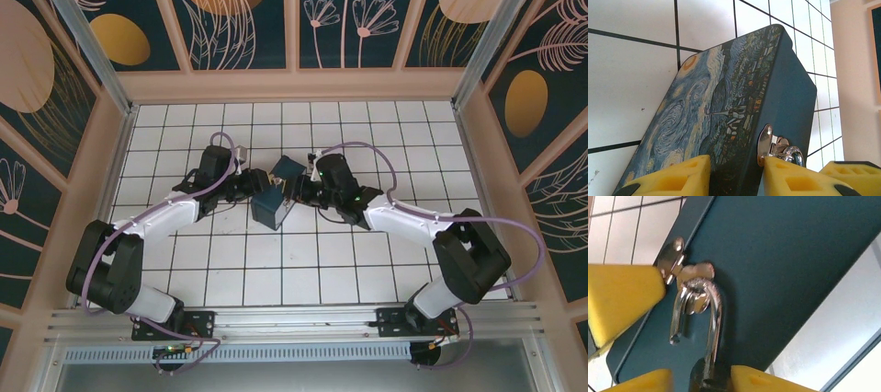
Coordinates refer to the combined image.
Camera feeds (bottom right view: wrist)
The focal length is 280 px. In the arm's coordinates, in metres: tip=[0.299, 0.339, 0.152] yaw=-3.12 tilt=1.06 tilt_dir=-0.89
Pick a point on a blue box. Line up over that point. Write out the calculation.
Blue box: pixel (802, 210)
Spot straight below the gripper: (860, 370)
Offset right in the picture ≈ 0.036 m (as if seen from straight overhead; perspective puts the point's pixel left of the landing spot)
Offset up in the picture ≈ 0.052 m
Picture right, in the arm's axes = (cos(yaw), sin(yaw)) = (cos(-3.12), sin(-3.12)) = (-1.000, -0.022)
Picture up, in the arm's axes = (-sin(yaw), cos(yaw)) = (0.022, -1.000)
Move = offset right × picture right + offset up × picture up = 0.036 × (-1.000, -0.022) + 0.052 × (0.022, -1.000) = (-0.035, -0.053) m
Goal = tip + move = (0.299, 0.339) + (-0.035, -0.053) = (0.264, 0.286) m
Length of the move = √((-0.035)² + (-0.053)²) = 0.064 m
Lined up before moving (within 0.02 m)? 0.064 ≥ 0.02, so no
